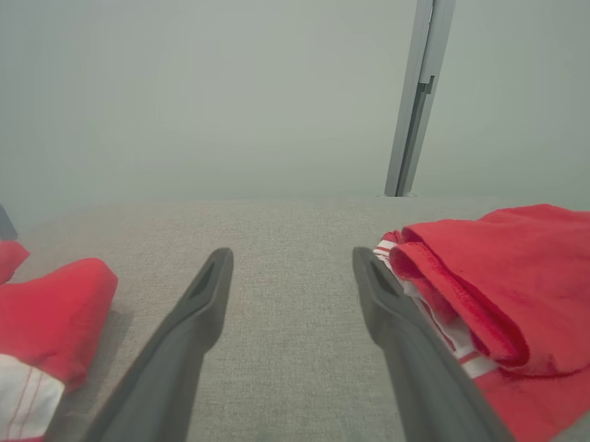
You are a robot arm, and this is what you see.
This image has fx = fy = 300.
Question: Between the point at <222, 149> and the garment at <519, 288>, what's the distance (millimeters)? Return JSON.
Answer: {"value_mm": 581}

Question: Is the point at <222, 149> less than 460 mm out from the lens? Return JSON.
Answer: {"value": false}

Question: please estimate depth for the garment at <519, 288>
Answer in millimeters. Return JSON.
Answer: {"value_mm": 191}

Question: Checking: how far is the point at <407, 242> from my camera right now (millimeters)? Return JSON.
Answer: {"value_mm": 245}

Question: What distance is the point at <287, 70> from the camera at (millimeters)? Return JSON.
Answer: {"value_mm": 585}

